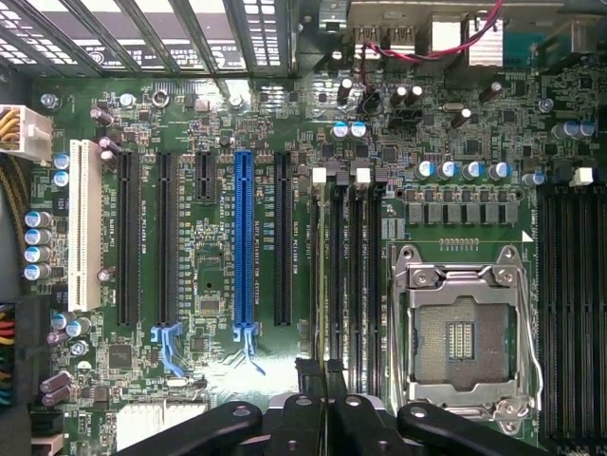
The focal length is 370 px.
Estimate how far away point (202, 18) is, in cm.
15.3
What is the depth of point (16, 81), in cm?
19.8
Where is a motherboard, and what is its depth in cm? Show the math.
Pixel: (245, 230)
Edge pixels: (36, 266), (536, 256)
Size in pixels = √((536 − 36)² + (266 − 256)²) = 500 px
Physical size ≈ 27.3 cm
Depth = focal length × physical size ÷ size in pixels = 370 × 27.3 ÷ 500 = 20.2 cm
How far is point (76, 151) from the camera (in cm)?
19.0
